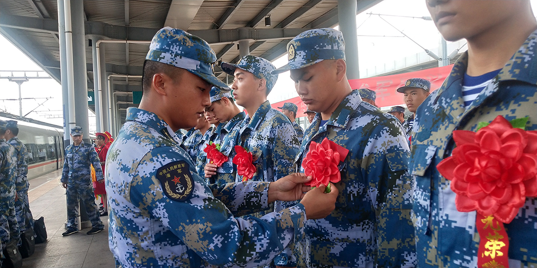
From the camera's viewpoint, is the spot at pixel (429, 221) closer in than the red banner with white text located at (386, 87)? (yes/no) yes
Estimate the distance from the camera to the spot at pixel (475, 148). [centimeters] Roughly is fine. 94cm
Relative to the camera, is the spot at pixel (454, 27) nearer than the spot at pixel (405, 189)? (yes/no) yes
